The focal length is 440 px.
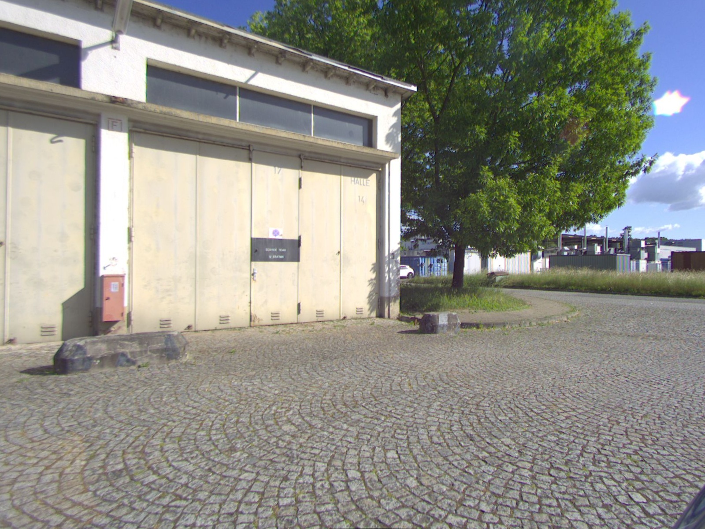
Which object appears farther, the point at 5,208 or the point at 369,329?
the point at 369,329

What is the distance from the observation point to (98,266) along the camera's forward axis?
768cm

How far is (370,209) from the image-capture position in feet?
35.1

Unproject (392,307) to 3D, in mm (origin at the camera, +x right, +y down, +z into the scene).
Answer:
(1006, 1044, 10875)

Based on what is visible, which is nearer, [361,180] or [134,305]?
[134,305]

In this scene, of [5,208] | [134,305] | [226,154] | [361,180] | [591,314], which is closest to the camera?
[5,208]

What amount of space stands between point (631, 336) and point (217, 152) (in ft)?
29.8

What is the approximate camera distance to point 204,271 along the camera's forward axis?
863 cm

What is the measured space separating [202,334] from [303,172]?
3925 mm

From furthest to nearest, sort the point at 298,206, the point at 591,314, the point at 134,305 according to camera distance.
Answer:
the point at 591,314 → the point at 298,206 → the point at 134,305

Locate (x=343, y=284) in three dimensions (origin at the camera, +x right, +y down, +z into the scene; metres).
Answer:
(-0.21, 0.45, 10.30)

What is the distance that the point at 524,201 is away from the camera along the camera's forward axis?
11.9 metres

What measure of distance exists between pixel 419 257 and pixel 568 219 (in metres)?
37.5

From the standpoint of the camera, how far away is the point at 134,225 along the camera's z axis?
7988 millimetres

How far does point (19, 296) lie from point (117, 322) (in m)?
1.41

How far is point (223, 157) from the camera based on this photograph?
8794mm

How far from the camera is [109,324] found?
765cm

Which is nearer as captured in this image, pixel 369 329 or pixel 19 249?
pixel 19 249

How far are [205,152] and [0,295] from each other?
3.95 m

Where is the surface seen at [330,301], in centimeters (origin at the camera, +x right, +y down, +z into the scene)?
(-49, 82, 1012)

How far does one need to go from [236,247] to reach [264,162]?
5.97 feet

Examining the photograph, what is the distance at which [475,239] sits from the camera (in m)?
11.9

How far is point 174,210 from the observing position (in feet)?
27.4
